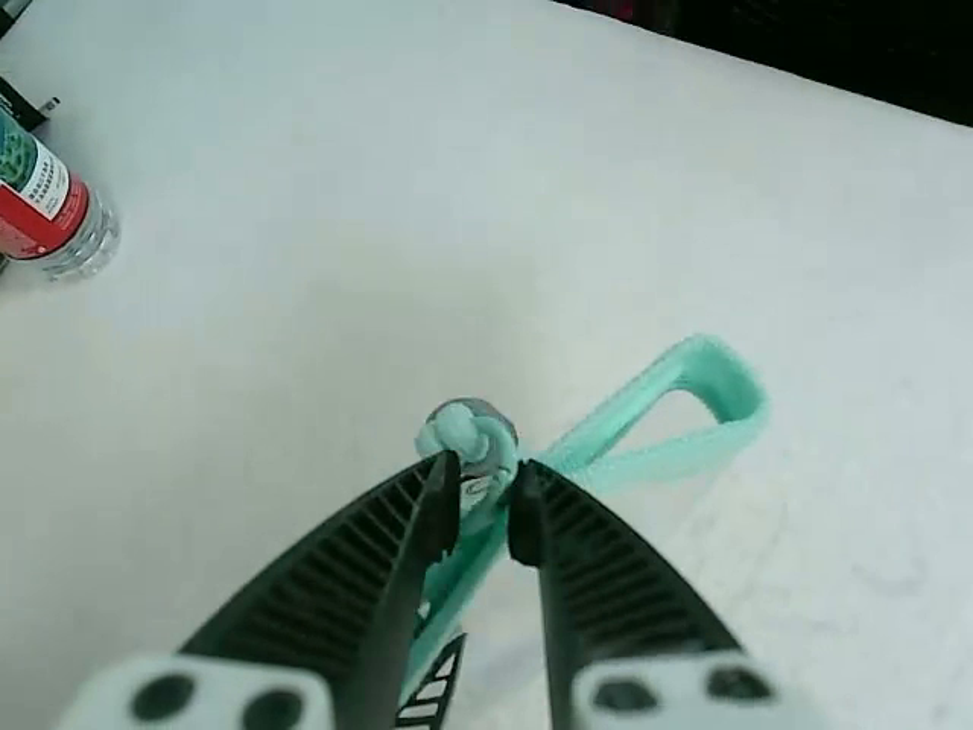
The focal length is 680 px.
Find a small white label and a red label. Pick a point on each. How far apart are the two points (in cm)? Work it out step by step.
Small white label: pixel (46, 190), depth ≈ 35.8 cm
Red label: pixel (28, 236), depth ≈ 36.1 cm
Offset in the image plane ≈ 2.6 cm
Depth offset = 36.1 - 35.8 = 0.3 cm
Distance = √(offset in the image plane² + depth offset²) = √(2.6² + 0.3²) = 2.6 cm
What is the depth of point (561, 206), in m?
0.39
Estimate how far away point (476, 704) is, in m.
0.31
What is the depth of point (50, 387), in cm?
38.6
